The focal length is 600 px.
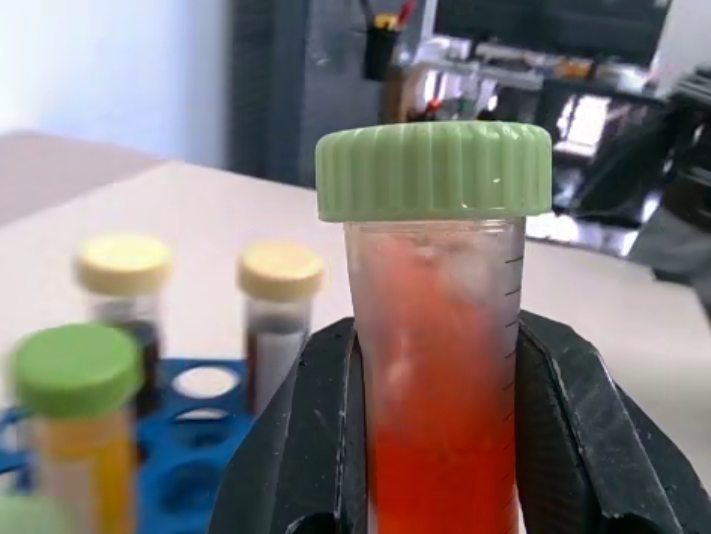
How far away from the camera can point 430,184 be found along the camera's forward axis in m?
0.07

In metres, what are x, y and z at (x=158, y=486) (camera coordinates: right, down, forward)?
(-0.074, 0.083, 0.223)

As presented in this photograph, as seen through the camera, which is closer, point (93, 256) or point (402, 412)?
point (402, 412)

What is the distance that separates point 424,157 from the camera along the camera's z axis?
2.89 inches

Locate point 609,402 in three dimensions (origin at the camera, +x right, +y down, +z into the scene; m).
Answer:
(0.029, 0.016, 0.068)

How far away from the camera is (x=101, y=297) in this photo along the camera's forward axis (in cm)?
22.5

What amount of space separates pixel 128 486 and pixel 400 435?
147 millimetres

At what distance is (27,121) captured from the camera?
76.9 cm

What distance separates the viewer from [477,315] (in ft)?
0.26

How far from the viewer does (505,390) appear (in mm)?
82

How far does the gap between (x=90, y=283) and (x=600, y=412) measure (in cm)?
20.2

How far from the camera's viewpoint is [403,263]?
0.256 feet

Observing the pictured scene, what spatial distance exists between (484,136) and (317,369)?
37 millimetres

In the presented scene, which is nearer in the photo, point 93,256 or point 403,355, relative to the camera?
point 403,355

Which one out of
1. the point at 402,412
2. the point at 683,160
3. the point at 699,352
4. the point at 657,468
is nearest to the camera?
the point at 657,468

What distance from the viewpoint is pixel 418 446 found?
0.08m

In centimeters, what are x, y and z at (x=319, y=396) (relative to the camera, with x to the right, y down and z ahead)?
(-0.4, 1.6, 7.3)

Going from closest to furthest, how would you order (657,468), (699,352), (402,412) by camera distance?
1. (657,468)
2. (402,412)
3. (699,352)

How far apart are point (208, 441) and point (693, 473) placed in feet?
0.73

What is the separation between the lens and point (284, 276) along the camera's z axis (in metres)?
0.23

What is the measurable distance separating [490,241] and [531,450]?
0.093 ft

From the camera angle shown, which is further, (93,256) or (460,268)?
(93,256)

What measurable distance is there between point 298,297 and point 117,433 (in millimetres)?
84
